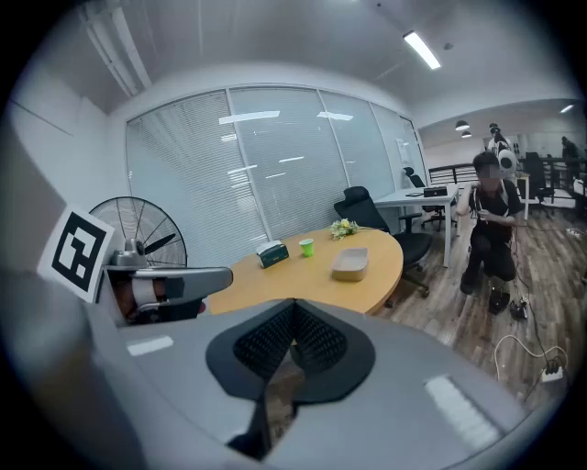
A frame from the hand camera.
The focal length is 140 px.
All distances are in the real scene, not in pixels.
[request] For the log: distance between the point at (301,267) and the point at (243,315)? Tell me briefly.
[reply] About 56.1 centimeters, straight-line.
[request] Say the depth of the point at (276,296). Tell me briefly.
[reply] Roughly 45.8 centimeters from the viewpoint.
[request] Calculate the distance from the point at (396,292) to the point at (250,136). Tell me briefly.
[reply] Around 202.8 centimeters.
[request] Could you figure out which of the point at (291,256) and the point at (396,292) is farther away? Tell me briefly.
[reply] Probably the point at (396,292).
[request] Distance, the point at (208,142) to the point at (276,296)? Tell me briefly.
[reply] Around 134.0 centimeters, point to point.
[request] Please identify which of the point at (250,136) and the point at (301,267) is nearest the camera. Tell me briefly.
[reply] The point at (301,267) is nearer.
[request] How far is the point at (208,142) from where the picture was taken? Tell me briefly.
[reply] Roughly 97.8 centimeters from the viewpoint.
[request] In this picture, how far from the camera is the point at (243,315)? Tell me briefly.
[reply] About 7.5 centimeters.
